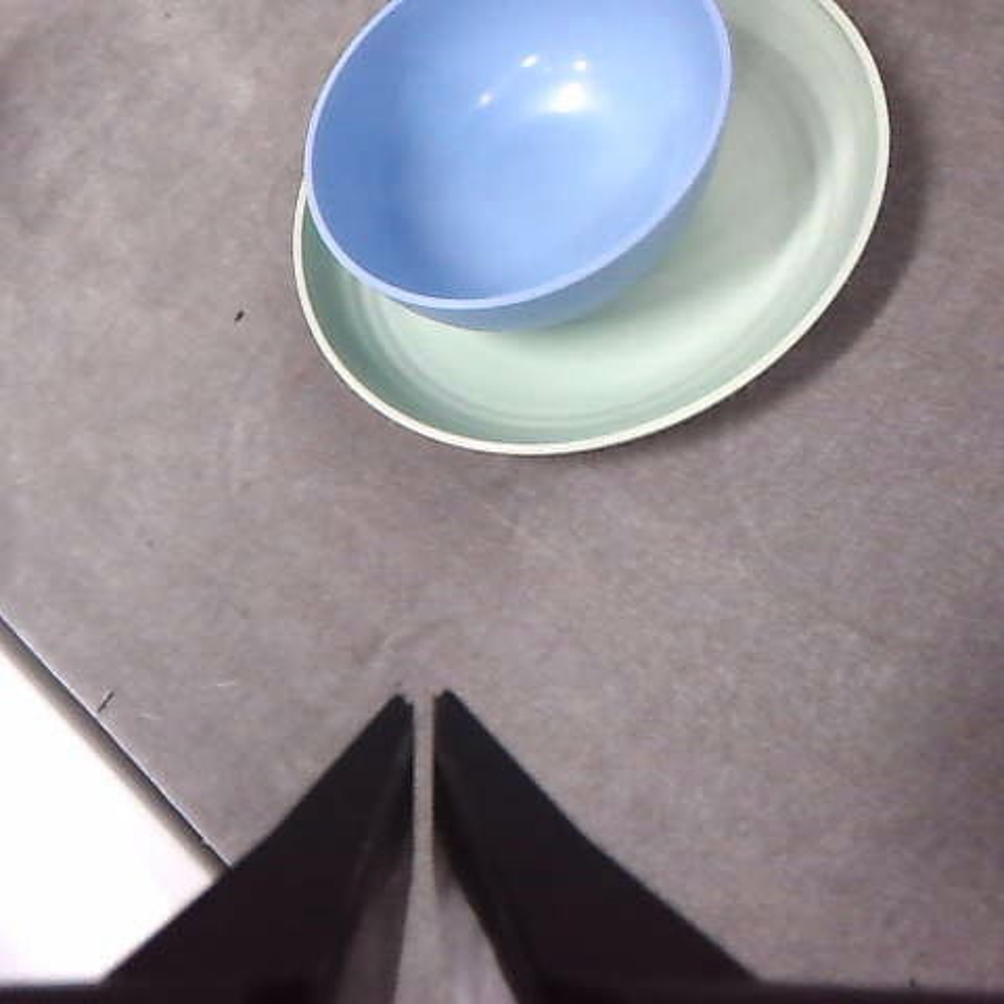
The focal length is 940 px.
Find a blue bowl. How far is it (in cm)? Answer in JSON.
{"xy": [511, 151], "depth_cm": 35.5}
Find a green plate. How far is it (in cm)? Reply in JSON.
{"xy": [770, 245], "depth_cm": 30.7}
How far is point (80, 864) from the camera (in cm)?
32.9
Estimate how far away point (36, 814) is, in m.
0.342
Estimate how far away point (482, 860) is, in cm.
8.2
